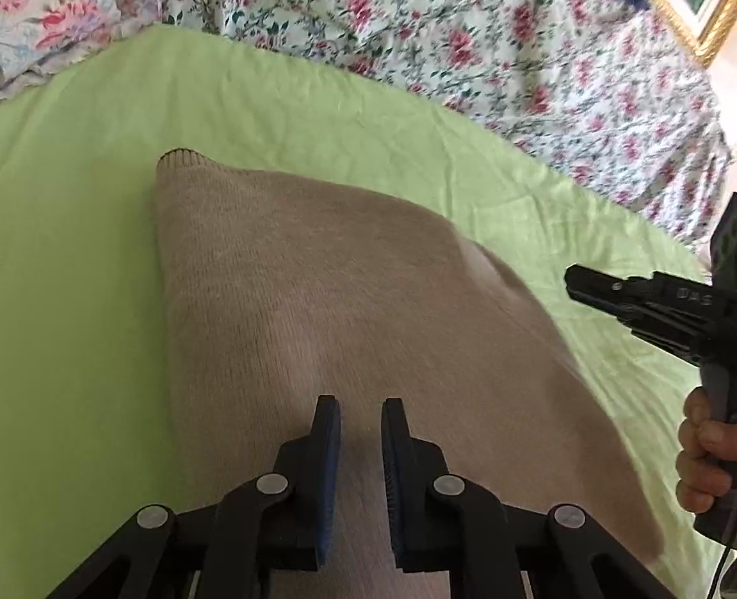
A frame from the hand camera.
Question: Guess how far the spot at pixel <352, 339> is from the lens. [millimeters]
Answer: 179 millimeters

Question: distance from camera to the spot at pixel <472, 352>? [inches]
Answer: 7.9 inches

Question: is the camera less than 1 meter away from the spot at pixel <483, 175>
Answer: yes

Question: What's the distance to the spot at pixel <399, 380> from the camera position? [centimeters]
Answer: 17.2 centimeters

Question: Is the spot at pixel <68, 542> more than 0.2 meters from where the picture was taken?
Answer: no

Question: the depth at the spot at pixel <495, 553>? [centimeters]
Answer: 5.8 centimeters

